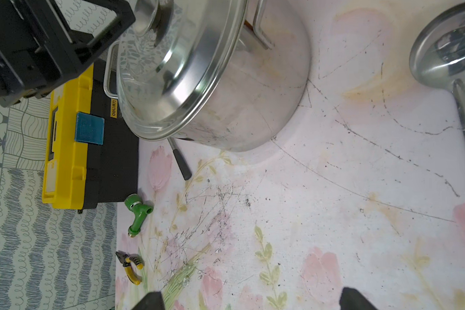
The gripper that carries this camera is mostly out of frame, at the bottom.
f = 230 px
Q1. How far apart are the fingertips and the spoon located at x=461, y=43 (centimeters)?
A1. 27.8

